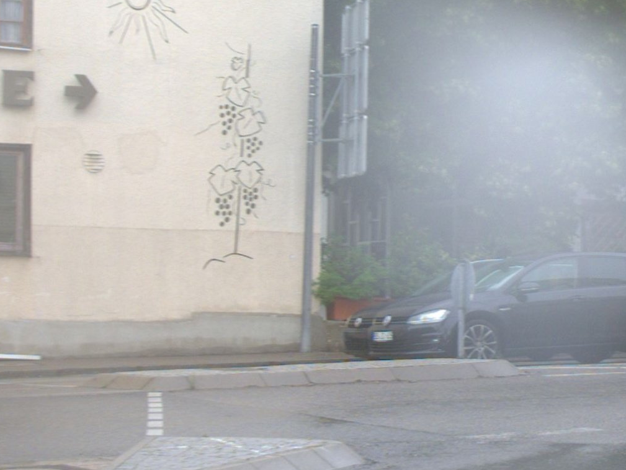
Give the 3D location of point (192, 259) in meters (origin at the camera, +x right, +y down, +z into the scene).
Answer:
(-1.82, 0.37, 32.27)

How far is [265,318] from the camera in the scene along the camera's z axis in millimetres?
32638

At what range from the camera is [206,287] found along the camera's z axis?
32.3 m

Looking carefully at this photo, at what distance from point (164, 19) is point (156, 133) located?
1724mm

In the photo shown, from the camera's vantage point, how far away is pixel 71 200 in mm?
31533

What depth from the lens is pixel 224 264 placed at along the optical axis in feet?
107

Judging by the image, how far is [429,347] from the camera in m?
25.7

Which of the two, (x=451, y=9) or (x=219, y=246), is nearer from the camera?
(x=219, y=246)

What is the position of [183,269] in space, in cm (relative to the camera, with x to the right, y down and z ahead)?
(-196, 53, 3220)

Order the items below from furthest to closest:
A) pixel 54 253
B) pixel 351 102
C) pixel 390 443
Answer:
pixel 351 102
pixel 54 253
pixel 390 443

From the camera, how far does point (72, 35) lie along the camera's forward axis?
3161cm

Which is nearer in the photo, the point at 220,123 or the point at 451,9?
the point at 220,123

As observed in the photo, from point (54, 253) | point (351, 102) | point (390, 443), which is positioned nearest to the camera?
point (390, 443)

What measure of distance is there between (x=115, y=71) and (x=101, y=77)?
0.92 ft

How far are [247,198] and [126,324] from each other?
9.09 ft

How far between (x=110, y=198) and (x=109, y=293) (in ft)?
4.66

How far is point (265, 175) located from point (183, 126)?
1.52 metres

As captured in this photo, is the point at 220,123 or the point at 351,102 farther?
the point at 351,102

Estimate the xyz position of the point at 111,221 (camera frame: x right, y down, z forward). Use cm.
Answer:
(-301, -20, 3178)

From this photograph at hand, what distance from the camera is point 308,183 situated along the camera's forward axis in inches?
1304

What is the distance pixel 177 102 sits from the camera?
32323 millimetres

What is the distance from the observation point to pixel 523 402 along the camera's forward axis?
1911 centimetres

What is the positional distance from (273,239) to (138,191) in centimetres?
234
